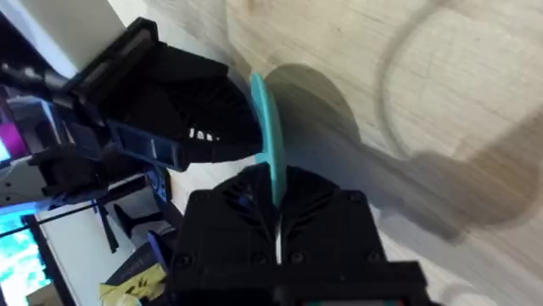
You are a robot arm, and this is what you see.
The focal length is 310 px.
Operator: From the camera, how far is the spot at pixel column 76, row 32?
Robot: It's roughly 0.189 meters from the lens.
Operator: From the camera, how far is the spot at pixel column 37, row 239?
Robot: It's roughly 2.333 meters from the lens.
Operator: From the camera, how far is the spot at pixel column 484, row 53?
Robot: It's roughly 0.129 meters from the lens.
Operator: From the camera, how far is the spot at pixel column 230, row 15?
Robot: It's roughly 0.238 meters from the lens.
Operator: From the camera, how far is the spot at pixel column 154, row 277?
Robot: It's roughly 1.652 meters from the lens.
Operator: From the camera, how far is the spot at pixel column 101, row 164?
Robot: It's roughly 0.483 meters from the lens.
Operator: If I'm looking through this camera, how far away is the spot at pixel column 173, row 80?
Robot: Around 0.222 meters.
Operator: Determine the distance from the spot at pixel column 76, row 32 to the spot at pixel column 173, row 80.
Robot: approx 0.063 meters
